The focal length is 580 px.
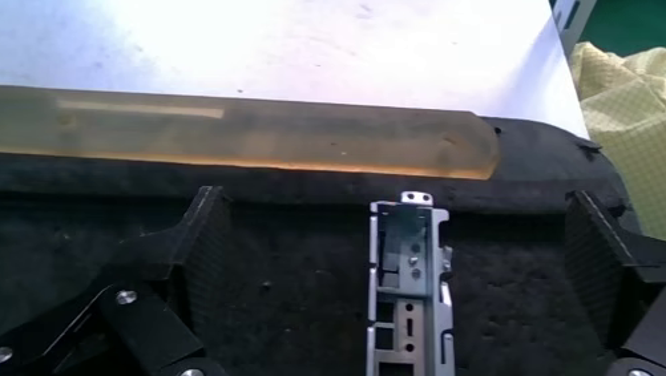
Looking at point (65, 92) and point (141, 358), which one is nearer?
point (141, 358)

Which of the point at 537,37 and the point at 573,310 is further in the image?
the point at 537,37

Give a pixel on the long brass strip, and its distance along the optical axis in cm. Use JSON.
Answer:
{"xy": [144, 134], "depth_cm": 30.0}

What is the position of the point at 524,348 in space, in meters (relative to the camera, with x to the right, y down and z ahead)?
(0.084, 0.071, 0.251)

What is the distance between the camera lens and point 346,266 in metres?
0.267

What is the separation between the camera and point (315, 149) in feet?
0.990

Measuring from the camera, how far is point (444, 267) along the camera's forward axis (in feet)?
0.803

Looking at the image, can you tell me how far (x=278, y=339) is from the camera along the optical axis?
24.5 cm

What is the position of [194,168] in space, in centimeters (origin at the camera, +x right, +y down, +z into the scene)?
(-6.6, -1.0, 28.4)

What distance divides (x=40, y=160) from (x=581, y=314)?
264 millimetres

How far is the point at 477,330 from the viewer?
0.254 m

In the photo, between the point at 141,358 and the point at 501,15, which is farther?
the point at 501,15

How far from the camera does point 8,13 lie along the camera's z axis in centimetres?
38.2

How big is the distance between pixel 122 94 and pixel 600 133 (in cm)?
29.5

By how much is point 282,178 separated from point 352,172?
1.39 inches

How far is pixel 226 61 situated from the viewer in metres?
0.372

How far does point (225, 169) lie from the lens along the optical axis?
11.21 inches

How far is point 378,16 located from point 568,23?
0.162 meters
